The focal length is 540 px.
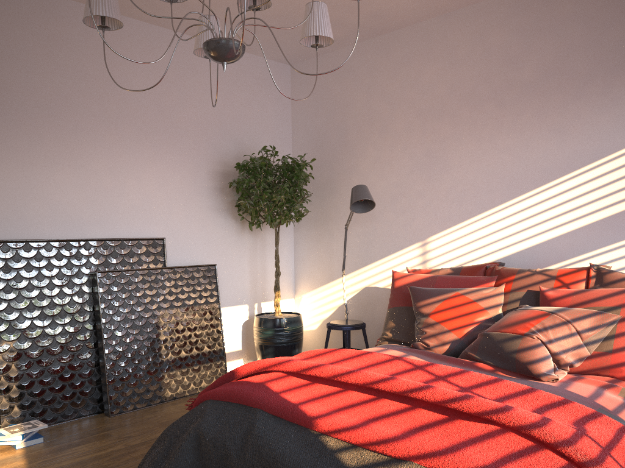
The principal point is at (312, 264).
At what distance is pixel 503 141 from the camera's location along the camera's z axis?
12.7 ft

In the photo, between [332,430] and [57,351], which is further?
[57,351]

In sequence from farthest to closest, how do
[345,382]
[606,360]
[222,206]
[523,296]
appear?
[222,206] → [523,296] → [606,360] → [345,382]

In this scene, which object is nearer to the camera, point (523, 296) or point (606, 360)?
point (606, 360)

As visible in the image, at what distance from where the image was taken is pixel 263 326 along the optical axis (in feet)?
15.1

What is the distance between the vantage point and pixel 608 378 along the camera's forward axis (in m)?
2.66

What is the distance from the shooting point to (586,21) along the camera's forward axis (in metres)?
3.44

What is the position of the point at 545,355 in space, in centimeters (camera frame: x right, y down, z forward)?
(114, 45, 265)

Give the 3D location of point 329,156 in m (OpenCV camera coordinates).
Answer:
(0.16, -1.00, 5.01)

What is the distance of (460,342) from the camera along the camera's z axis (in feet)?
10.4

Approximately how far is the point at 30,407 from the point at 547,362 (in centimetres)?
313

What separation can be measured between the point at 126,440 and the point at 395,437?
2039 millimetres

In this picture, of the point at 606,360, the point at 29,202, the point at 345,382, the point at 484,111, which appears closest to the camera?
the point at 345,382

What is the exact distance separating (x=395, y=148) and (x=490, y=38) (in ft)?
3.53

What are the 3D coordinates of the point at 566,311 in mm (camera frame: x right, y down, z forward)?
(1330, 248, 2828)

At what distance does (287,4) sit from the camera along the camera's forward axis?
3.91m

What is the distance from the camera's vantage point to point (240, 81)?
4.86 meters

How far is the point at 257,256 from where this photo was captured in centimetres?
506

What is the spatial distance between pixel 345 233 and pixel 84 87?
7.42ft

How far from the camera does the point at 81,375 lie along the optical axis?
12.3ft

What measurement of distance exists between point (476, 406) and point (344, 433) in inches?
19.7

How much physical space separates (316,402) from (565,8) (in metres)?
3.04

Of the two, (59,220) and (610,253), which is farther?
(59,220)
